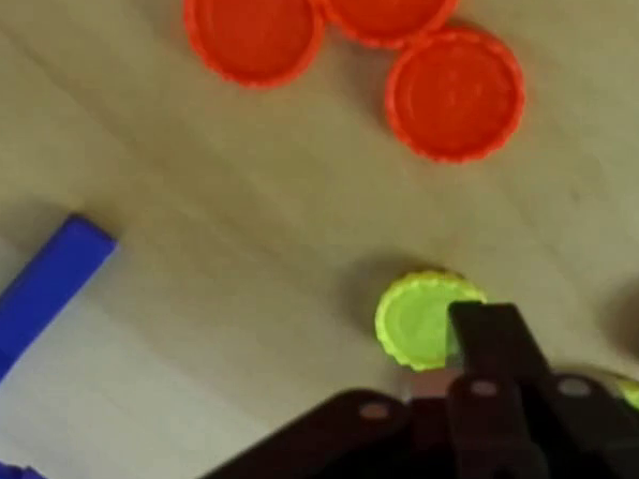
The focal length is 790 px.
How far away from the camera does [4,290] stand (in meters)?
0.233

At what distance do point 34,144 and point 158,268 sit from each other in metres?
0.047

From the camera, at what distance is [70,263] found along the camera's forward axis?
0.722 ft

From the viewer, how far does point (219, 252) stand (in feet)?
0.722

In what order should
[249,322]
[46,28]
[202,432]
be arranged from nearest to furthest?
[46,28] → [249,322] → [202,432]

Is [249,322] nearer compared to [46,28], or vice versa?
[46,28]

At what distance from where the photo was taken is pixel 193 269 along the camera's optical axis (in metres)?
0.225

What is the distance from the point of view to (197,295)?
22.9 cm

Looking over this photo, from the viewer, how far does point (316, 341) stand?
23.0 centimetres

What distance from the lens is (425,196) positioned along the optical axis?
0.199 m

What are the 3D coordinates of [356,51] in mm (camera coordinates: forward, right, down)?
(183, 9, -43)

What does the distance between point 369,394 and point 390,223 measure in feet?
0.292

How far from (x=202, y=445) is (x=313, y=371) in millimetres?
54

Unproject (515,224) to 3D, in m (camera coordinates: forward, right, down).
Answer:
(0.198, 0.050, -0.004)

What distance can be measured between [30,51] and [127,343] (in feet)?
0.302

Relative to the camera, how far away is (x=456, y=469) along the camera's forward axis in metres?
0.099

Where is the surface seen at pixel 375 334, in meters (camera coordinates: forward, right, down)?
(0.225, 0.016, 0.027)

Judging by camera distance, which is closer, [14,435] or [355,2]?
[355,2]

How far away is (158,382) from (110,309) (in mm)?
29

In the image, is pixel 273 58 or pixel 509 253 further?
pixel 509 253

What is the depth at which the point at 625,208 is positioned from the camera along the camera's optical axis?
0.190m

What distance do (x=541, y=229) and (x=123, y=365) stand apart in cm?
13.6

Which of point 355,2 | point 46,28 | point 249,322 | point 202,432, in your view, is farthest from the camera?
point 202,432
